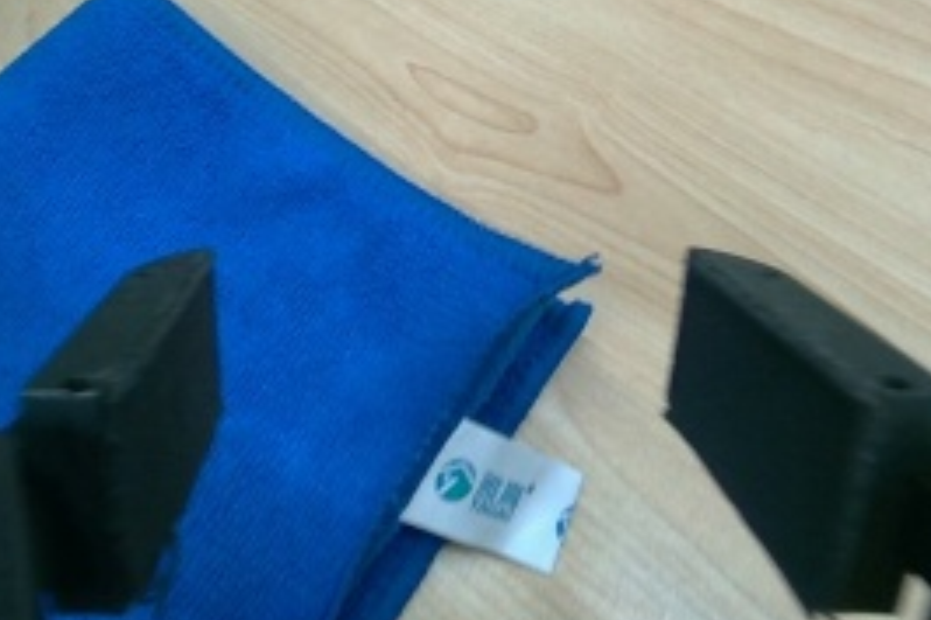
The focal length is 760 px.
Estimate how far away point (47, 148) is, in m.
0.18
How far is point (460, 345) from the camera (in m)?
0.16
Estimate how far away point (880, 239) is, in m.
0.17
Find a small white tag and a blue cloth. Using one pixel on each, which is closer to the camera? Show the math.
Small white tag: at (495, 492), depth ≈ 14.0 cm
Blue cloth: at (131, 155), depth ≈ 17.9 cm
Depths: 14.0 < 17.9
Closer to the camera: small white tag
